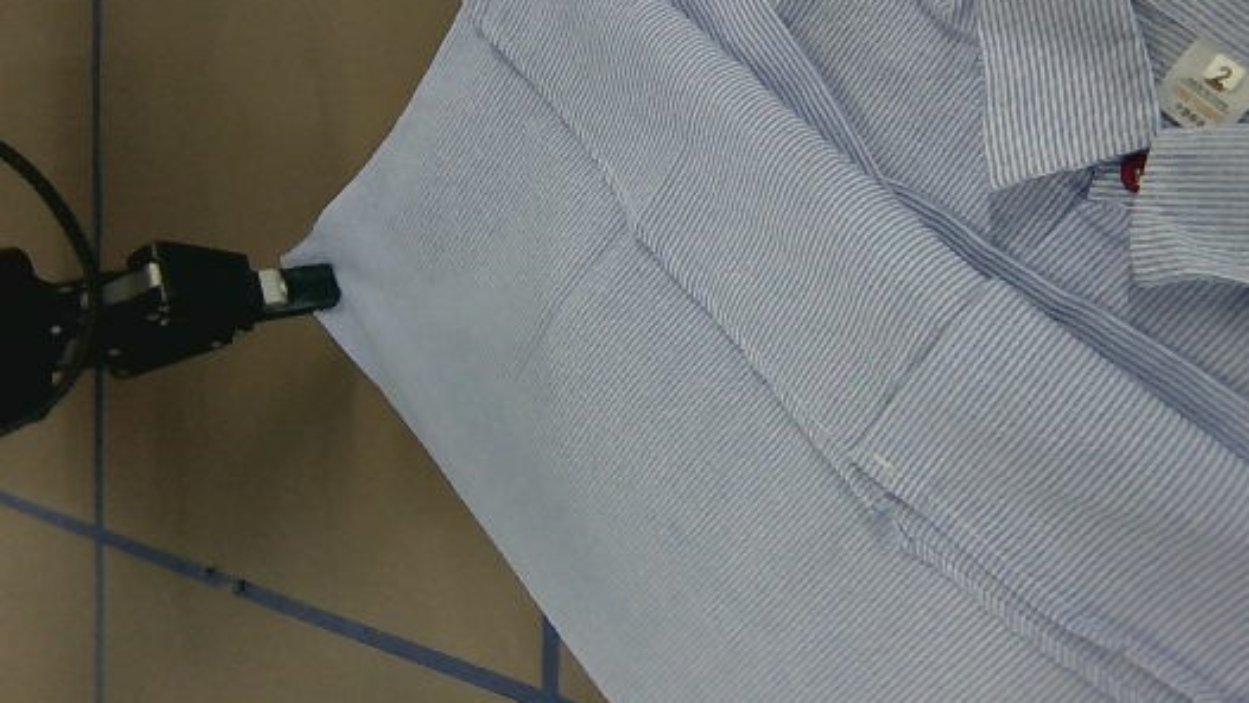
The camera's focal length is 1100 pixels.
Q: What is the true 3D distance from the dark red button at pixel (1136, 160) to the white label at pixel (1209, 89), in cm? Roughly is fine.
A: 3 cm
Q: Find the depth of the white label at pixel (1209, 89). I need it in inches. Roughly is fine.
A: 13 in
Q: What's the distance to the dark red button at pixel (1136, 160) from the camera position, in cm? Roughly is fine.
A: 34 cm
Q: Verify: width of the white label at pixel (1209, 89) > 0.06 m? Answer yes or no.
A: no
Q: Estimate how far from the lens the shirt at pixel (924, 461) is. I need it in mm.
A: 372 mm
